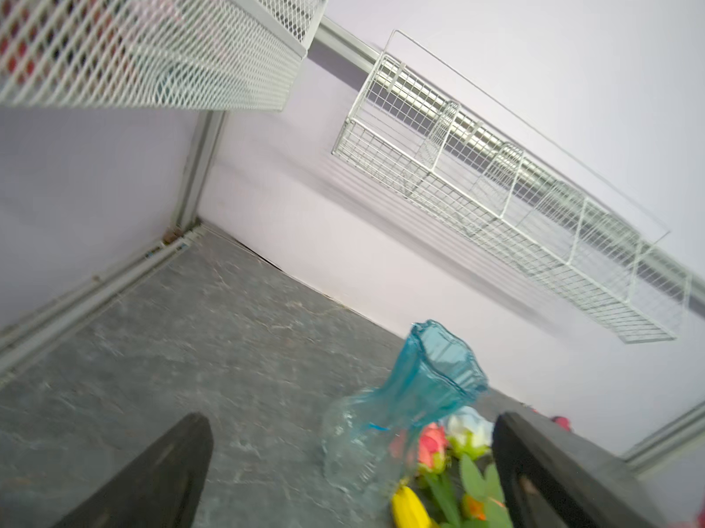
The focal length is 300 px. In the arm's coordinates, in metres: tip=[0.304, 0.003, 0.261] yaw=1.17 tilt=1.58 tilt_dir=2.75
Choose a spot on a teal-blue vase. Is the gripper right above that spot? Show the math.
Teal-blue vase: at (374, 424)
Where the gripper would land: below the image
Error right in the image ≈ 0.117 m
Error up in the image ≈ 0.140 m
Image right, in the arm's axes = (cos(yaw), sin(yaw)) = (cos(1.17), sin(1.17)) = (0.390, 0.921)
Image up, in the arm's axes = (-sin(yaw), cos(yaw)) = (-0.921, 0.390)
Move = error right × image right + error up × image up = 0.117 × (0.390, 0.921) + 0.140 × (-0.921, 0.390) = (-0.083, 0.162) m
New position = tip + move = (0.304, 0.003) + (-0.083, 0.162) = (0.221, 0.165) m
Distance to move = √((-0.083)² + 0.162²) = 0.182 m
Lined up (within 0.02 m)? 0.182 ≥ 0.02, so no
